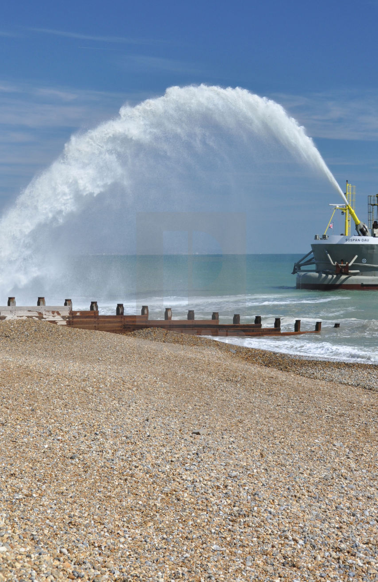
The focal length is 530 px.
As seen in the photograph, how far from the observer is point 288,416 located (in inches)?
332

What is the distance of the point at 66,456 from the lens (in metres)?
5.73

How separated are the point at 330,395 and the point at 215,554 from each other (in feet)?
21.2

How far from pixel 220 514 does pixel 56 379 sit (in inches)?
184

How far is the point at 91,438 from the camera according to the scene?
6358 mm

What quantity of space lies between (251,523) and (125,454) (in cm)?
176

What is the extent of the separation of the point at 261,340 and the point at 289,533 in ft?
46.1

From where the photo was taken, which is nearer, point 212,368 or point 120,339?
point 212,368

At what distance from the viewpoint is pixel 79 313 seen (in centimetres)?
1746

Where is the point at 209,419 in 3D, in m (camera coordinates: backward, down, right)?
(-7.84, 1.85, 0.29)

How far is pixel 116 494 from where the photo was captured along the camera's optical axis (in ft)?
16.6

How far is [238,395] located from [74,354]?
403 centimetres

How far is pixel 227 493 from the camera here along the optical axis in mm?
5285

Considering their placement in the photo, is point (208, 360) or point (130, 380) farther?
point (208, 360)

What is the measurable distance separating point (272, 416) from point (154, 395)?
6.41ft

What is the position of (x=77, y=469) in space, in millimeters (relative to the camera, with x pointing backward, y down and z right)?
(-5458, 1781, -1112)

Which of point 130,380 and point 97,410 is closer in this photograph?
point 97,410

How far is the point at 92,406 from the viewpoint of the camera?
7743mm

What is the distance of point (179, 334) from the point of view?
1716 centimetres

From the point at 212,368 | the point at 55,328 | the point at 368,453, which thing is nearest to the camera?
the point at 368,453

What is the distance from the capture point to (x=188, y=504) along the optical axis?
5024 mm

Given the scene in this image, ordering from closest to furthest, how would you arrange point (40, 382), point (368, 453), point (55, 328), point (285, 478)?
point (285, 478), point (368, 453), point (40, 382), point (55, 328)

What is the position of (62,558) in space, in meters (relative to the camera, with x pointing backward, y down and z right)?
(-3.82, 1.85, -0.88)
